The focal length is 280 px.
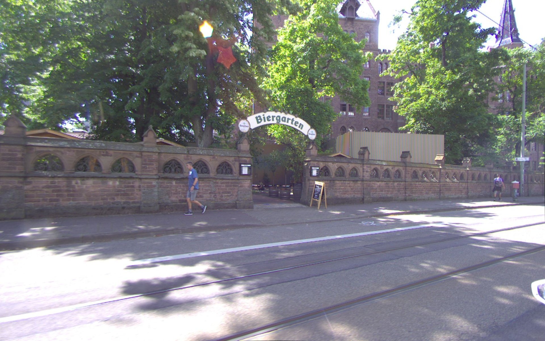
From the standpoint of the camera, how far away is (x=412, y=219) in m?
9.83

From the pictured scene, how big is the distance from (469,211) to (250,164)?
390 inches

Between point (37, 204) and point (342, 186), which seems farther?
point (342, 186)

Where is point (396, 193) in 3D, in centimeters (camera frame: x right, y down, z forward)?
(714, 117, 1633)

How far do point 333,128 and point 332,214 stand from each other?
31.3 meters

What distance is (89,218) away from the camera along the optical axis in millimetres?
8108

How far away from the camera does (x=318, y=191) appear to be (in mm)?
12252

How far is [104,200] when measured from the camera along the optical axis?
8875 mm

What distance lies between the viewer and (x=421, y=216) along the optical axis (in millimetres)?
10605

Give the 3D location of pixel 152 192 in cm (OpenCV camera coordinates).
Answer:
(-417, 64, 953)

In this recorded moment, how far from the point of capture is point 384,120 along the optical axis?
142 ft

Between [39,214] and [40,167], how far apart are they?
61.0 inches

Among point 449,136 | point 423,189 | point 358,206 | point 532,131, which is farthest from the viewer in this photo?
point 532,131

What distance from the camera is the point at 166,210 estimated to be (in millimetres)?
9611

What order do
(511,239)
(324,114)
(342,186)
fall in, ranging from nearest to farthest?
(511,239)
(342,186)
(324,114)

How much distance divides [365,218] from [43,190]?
33.7 ft

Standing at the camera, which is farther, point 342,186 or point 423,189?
point 423,189

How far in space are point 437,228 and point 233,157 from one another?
736 centimetres

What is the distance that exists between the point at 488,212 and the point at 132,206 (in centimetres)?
1434

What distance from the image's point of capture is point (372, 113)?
4118 centimetres

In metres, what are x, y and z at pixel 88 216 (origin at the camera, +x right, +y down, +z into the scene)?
(-5.53, 1.25, 8.28)

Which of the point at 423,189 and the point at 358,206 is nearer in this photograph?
the point at 358,206

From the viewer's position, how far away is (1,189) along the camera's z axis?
759cm
